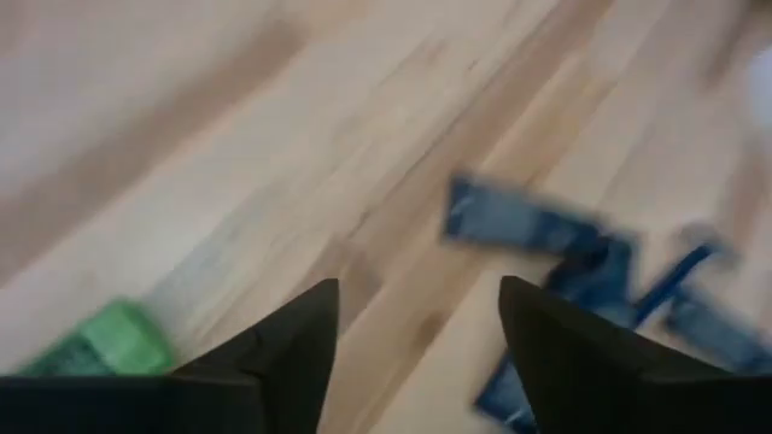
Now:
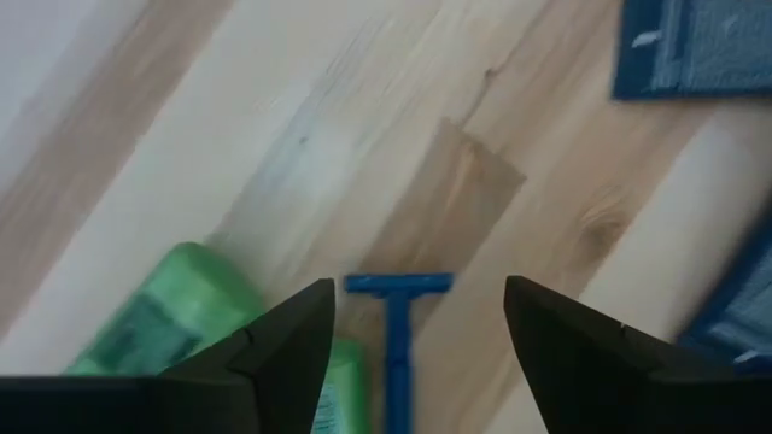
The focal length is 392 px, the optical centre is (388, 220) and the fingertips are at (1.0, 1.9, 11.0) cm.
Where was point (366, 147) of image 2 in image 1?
[278, 246]
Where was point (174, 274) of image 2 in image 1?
[108, 320]
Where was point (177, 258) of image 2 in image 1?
[115, 307]
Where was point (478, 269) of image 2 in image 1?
[347, 348]
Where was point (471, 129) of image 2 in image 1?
[355, 240]
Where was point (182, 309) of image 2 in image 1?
[111, 350]
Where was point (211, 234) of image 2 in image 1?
[144, 295]
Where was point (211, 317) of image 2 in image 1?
[134, 360]
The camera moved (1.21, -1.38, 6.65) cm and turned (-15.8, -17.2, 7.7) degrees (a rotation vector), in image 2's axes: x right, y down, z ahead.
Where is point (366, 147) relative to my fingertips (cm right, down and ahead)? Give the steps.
Match in image 1: (278, 246)
Lens distortion: small
With the camera's turn undone = (278, 246) rotated by (15.8, 17.2, -7.7) degrees = (395, 144)
Disparity in x = 395 − 366 = 29 px
Pixels from centre = 395 − 388 = 7 px
Depth = (focal length × move right − pixels from centre × move ahead) ÷ disparity = (392 × 1.21 − 7 × 6.65) ÷ 29 = (474.32 − 46.55) ÷ 29 = 427.77 ÷ 29 = 14.8 cm
Right of the camera = (x − centre x) × depth ÷ focal length = (366 − 388) × 14.8 ÷ 392 = -0.8 cm
Down from the camera = (y − centre y) × depth ÷ focal length = (147 − 220) × 14.8 ÷ 392 = -2.8 cm
Offset = (right, down, depth) − fingertips = (-0.8, -2.8, 14.8) − (1.0, 1.9, 11.0) = (-1.8, -4.7, 3.8) cm
Would closing now pinch that exact spot? no
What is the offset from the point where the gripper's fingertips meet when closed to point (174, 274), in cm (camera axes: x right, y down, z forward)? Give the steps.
Match in image 1: (108, 320)
Lens distortion: small
With the camera's turn undone = (108, 320) rotated by (15.8, 17.2, -7.7) degrees = (271, 227)
Disparity in x = 271 − 174 = 97 px
Pixels from centre = 271 − 388 = -117 px
Depth = (focal length × move right − pixels from centre × move ahead) ÷ disparity = (392 × 1.21 − (-117) × 6.65) ÷ 97 = (474.32 − (-778.05)) ÷ 97 = 1252.37 ÷ 97 = 12.9 cm
Right of the camera = (x − centre x) × depth ÷ focal length = (174 − 388) × 12.9 ÷ 392 = -7.0 cm
Down from the camera = (y − centre y) × depth ÷ focal length = (274 − 220) × 12.9 ÷ 392 = 1.8 cm
Offset = (right, down, depth) − fingertips = (-7.0, 1.8, 12.9) − (1.0, 1.9, 11.0) = (-8.0, -0.1, 1.9) cm
Would closing now pinch that exact spot? no
